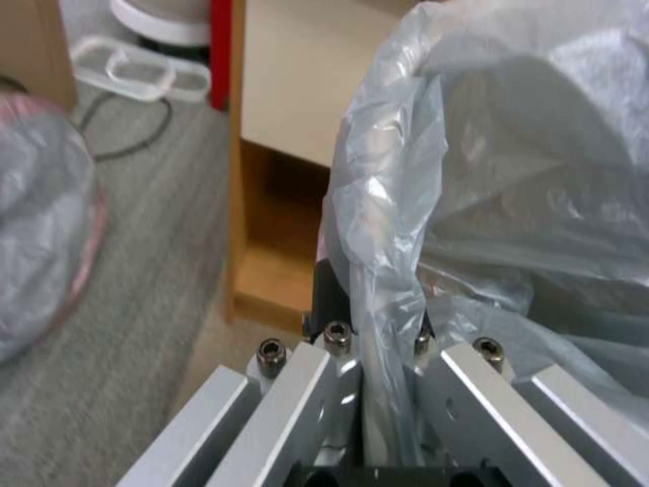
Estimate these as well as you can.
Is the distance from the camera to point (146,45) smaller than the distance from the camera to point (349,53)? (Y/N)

N

